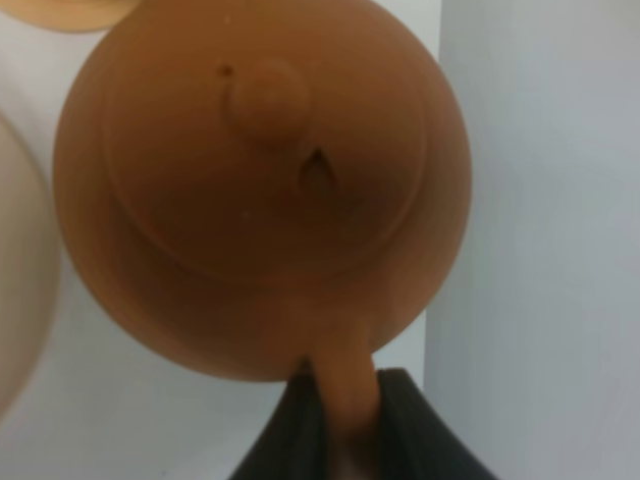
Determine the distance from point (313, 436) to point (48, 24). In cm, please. 12.5
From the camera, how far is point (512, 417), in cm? 36.3
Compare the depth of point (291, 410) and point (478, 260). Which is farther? point (478, 260)
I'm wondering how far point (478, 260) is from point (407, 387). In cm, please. 26.1
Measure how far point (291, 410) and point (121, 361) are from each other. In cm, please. 11.0
